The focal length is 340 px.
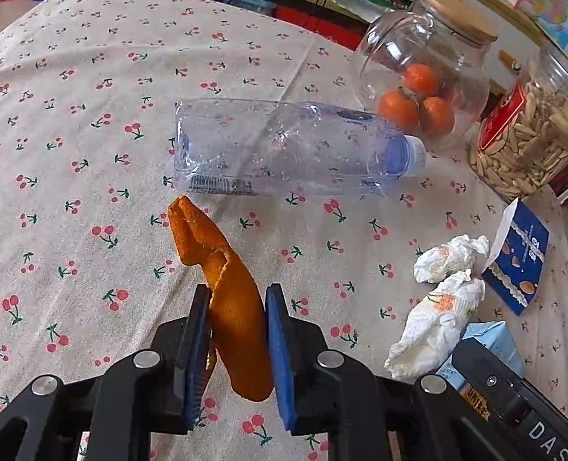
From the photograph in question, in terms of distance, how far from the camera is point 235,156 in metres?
0.20

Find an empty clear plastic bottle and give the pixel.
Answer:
[290,153]

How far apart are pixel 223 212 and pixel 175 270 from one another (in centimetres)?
4.9

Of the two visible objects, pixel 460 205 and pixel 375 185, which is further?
pixel 460 205

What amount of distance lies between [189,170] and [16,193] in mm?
129

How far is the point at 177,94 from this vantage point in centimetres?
25.0

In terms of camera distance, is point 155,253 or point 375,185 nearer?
point 155,253

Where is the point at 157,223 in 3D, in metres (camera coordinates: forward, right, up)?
(0.196, -0.077, 0.004)

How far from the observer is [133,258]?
18.3cm

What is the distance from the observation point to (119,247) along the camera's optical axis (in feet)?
0.60

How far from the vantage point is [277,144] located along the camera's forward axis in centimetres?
20.0

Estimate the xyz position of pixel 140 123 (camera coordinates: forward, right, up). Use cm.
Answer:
(22.9, -10.7, 8.1)

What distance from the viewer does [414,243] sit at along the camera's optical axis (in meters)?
0.24

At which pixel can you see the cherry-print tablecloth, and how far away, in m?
(27, 235), 0.169 m

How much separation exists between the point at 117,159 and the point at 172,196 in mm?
52

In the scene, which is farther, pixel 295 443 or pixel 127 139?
pixel 127 139

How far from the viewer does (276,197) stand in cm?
23.1

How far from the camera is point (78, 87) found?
232mm

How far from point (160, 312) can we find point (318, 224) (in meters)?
0.12
